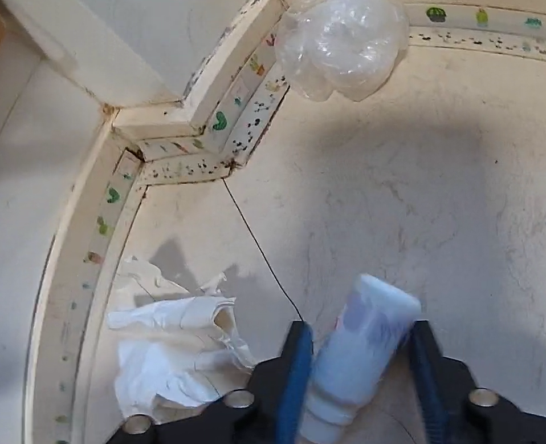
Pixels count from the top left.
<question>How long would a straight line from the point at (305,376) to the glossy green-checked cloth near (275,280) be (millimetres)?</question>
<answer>can't see any glossy green-checked cloth</answer>
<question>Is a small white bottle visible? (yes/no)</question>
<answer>yes</answer>
